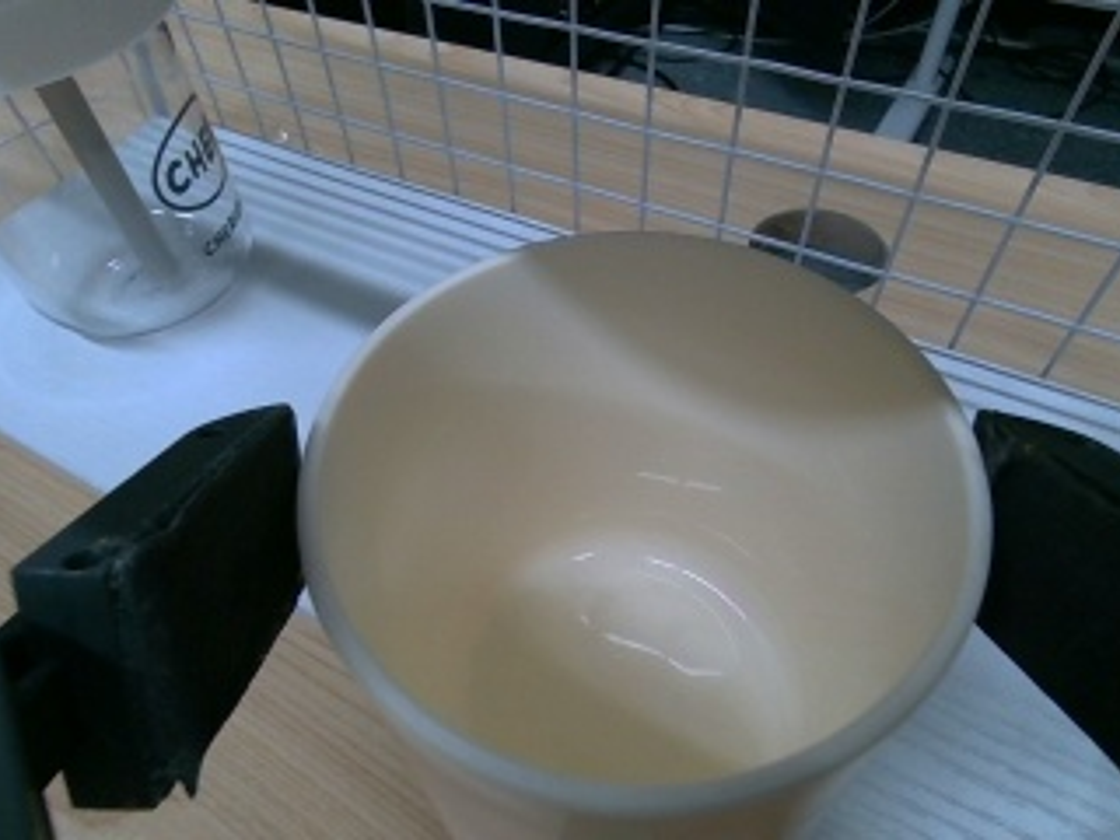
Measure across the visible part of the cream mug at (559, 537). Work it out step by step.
Real size ≈ 7.1 cm
Opposite edges: (302, 537), (988, 537)
Apparent size = 988 - 302 = 686 px
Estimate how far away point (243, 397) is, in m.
0.22
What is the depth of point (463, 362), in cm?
10.9
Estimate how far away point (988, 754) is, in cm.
15.3
